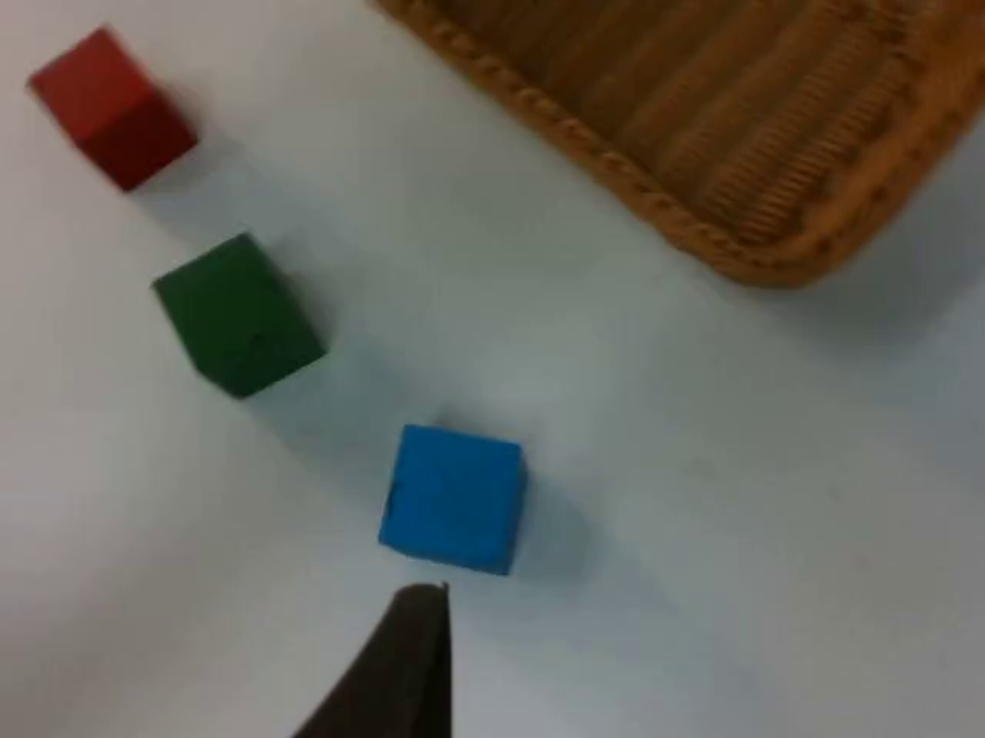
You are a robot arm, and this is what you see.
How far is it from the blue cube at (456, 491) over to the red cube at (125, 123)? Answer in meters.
0.235 meters.

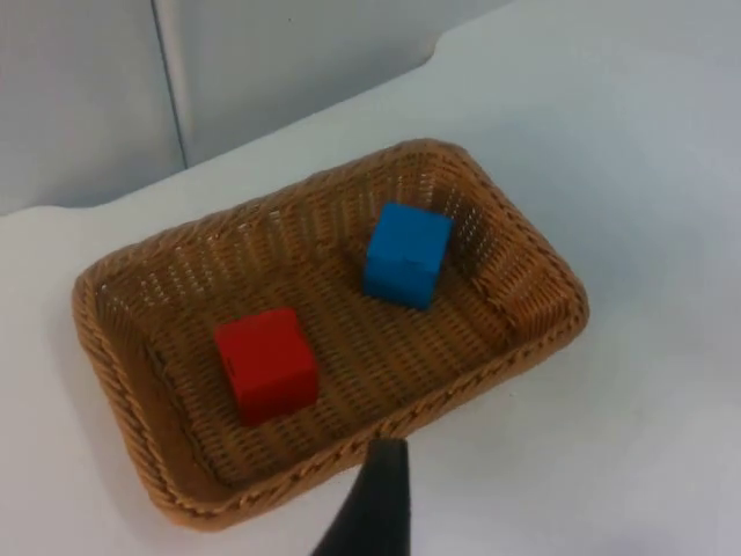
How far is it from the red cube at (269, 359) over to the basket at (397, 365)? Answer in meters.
0.102 meters.

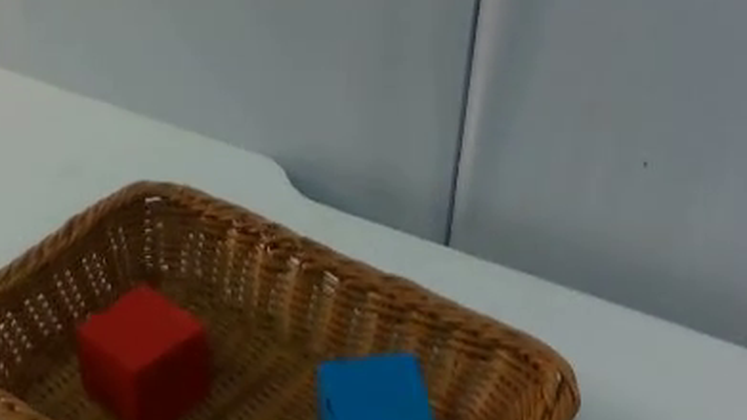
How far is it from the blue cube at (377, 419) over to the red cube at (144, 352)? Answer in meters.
0.123 meters.

